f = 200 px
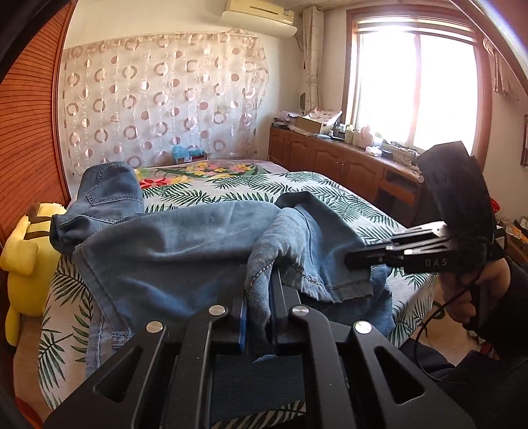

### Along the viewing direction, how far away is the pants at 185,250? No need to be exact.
About 198 mm

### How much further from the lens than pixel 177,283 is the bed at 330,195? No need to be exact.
About 307 mm

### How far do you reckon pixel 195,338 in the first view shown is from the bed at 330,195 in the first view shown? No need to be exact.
About 476 mm

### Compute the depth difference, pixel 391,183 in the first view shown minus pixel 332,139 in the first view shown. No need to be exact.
About -502 mm

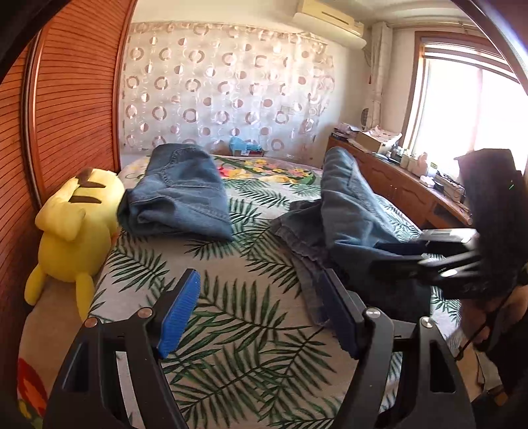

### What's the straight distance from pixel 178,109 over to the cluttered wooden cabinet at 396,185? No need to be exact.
About 2028 mm

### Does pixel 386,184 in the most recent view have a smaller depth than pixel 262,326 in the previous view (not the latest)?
No

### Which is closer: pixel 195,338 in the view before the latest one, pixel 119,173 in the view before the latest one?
Pixel 195,338 in the view before the latest one

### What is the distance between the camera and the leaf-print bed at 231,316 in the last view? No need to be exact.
About 193 mm

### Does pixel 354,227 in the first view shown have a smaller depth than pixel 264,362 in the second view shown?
No

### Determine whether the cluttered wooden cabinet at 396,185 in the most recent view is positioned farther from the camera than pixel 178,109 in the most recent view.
No

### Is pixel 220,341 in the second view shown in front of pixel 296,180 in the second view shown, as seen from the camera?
Yes

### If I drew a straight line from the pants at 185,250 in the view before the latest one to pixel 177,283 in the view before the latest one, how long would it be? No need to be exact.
About 36 mm

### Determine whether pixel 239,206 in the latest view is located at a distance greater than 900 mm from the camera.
No

